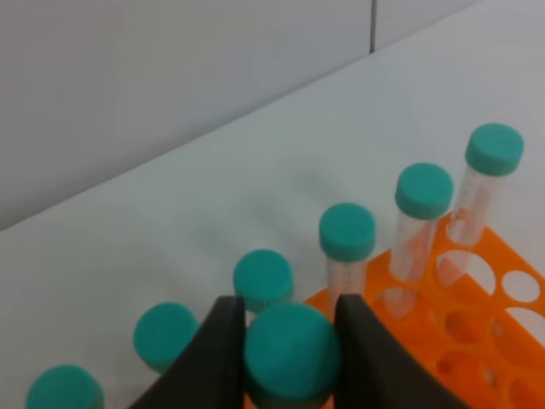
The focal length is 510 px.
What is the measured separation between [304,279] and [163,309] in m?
0.158

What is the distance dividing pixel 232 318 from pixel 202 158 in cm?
31.7

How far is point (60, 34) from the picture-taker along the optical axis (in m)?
0.325

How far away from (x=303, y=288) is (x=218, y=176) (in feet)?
0.393

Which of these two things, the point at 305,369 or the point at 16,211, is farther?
the point at 16,211

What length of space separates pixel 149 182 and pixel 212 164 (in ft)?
0.165

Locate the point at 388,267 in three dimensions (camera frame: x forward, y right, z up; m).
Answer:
(0.269, 0.058, -0.032)

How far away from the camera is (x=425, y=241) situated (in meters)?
0.236

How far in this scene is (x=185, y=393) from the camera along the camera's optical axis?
0.081 meters

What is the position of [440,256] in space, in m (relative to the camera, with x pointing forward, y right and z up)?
(0.282, 0.089, -0.026)

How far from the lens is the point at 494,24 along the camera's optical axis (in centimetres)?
50.6

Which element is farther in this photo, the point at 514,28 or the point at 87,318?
the point at 514,28

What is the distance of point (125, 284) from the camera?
34.6 centimetres

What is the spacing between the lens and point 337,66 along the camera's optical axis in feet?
1.567

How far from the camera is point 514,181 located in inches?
15.31

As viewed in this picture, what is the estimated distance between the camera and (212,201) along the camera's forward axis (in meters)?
0.386

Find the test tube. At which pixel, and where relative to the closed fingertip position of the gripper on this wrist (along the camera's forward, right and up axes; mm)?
(291, 351), offset (-20, -1, 1)

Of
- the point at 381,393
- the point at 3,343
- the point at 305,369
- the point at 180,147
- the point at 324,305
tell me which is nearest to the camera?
the point at 381,393
